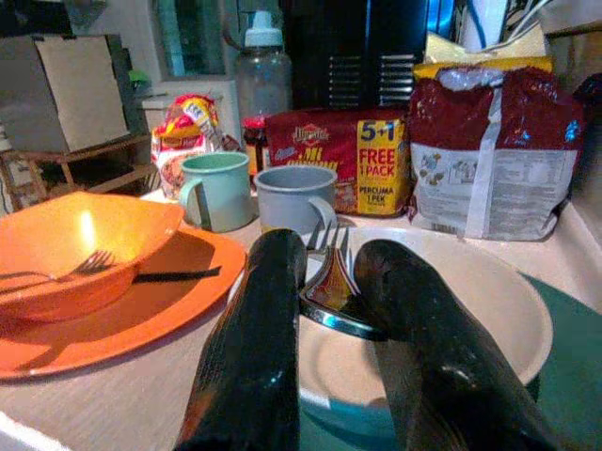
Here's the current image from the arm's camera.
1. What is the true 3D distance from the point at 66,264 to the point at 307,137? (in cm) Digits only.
28.9
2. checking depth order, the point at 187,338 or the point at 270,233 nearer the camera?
point at 270,233
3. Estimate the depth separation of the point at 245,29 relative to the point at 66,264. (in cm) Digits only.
20.2
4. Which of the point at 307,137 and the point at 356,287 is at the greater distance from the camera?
point at 307,137
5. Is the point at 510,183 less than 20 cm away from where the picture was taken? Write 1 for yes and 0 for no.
0
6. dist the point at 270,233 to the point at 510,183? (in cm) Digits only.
34.9
